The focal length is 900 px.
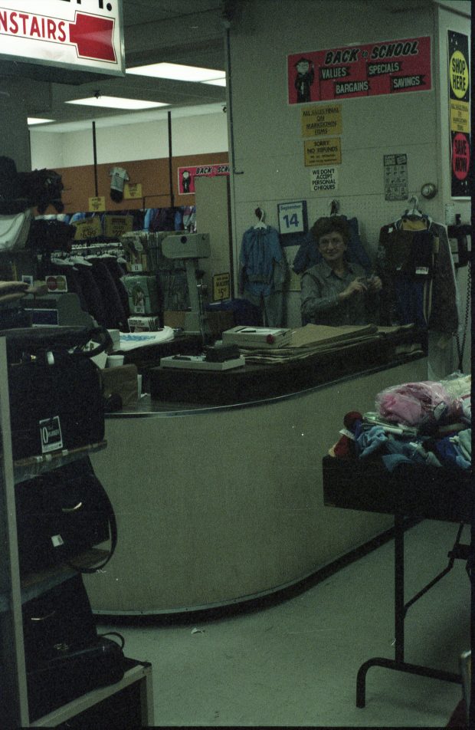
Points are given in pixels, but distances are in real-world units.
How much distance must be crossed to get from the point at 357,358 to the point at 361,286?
2.92 feet

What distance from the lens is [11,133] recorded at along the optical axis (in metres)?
5.61

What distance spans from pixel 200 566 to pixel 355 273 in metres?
2.35

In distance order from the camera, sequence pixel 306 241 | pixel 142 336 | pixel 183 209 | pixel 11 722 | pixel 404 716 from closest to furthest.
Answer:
pixel 11 722 → pixel 404 716 → pixel 142 336 → pixel 306 241 → pixel 183 209

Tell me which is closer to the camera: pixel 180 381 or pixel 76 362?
pixel 76 362

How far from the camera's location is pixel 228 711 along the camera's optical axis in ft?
9.38

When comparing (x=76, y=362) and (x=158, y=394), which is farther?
(x=158, y=394)

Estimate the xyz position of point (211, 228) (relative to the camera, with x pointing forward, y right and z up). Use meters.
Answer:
(6.55, -0.19, 0.99)

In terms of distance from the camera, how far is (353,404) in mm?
4195

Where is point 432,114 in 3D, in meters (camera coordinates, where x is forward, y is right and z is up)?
(5.24, 1.14, 1.46)

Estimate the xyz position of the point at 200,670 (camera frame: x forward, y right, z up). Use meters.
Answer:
(3.15, -0.13, -1.07)

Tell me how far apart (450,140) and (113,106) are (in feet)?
23.6

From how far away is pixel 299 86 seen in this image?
5676 mm

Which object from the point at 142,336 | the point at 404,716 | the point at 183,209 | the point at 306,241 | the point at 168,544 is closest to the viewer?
the point at 404,716

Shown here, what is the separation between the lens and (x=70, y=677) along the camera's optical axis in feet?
7.30

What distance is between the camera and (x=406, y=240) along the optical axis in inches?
207

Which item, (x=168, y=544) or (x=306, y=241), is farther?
(x=306, y=241)

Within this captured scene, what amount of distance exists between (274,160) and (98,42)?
7.88 feet

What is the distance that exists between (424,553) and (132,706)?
222cm

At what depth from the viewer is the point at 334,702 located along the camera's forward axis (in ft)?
9.59

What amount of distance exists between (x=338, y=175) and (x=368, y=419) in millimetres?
2940

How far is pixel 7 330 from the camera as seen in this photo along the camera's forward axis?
7.30ft

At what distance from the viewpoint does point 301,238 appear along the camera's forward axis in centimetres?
582
